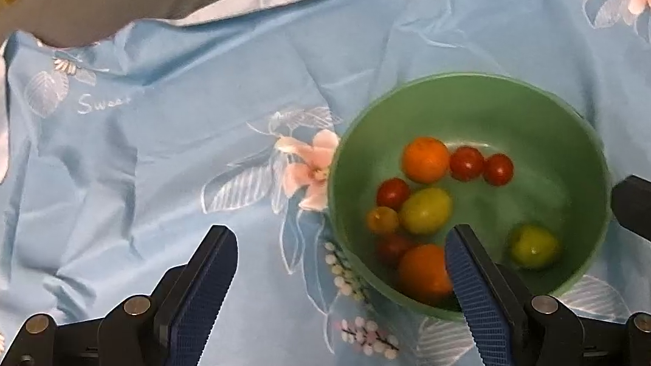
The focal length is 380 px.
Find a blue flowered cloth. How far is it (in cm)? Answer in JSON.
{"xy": [107, 153], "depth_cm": 40.2}
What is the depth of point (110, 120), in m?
0.469
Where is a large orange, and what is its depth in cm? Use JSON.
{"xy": [425, 158], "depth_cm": 31.5}
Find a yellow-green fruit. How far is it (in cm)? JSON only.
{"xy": [428, 208], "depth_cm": 28.5}
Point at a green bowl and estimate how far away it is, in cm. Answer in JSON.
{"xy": [560, 186], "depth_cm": 28.5}
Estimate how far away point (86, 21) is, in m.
0.442
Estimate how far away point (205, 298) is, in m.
0.086
